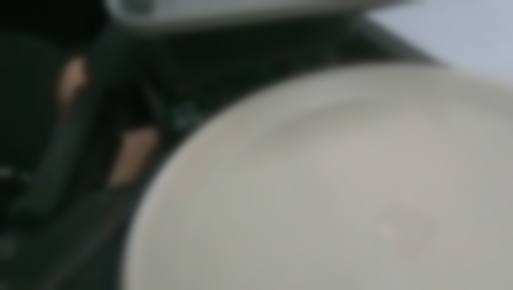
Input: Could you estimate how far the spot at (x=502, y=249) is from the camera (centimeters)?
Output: 6.8 cm
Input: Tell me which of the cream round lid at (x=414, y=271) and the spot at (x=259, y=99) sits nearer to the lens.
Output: the cream round lid at (x=414, y=271)
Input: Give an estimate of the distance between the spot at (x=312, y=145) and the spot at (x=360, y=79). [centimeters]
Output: 1.7 cm
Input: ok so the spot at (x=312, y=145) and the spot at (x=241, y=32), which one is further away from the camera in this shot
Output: the spot at (x=241, y=32)
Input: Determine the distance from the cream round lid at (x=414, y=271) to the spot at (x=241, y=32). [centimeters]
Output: 6.1 cm
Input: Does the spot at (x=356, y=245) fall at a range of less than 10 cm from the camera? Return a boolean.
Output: true
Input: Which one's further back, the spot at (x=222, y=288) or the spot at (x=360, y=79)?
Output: the spot at (x=360, y=79)
